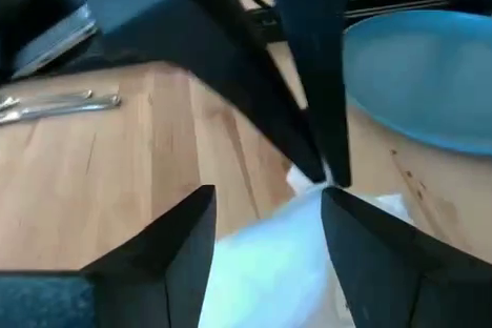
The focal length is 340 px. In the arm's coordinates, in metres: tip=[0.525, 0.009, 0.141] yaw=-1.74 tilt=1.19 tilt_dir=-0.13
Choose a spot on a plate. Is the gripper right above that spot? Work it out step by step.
Plate: at (459, 77)
Going straight down, the gripper lands: below the image
Gap right in the image: about 0.223 m
Gap up in the image: about 0.263 m
Image right, in the arm's axes = (cos(yaw), sin(yaw)) = (cos(-1.74), sin(-1.74)) = (-0.168, -0.986)
Image up, in the arm's axes = (-sin(yaw), cos(yaw)) = (0.986, -0.168)
Move = gap right * image right + gap up * image up = 0.223 * (-0.168, -0.986) + 0.263 * (0.986, -0.168) = (0.222, -0.264) m
Goal = tip + move = (0.525, 0.009) + (0.222, -0.264) = (0.747, -0.255) m
Distance to move = sqrt(0.222^2 + (-0.264)^2) = 0.345 m
Lined up (within 0.02 m)? 0.345 >= 0.02, so no
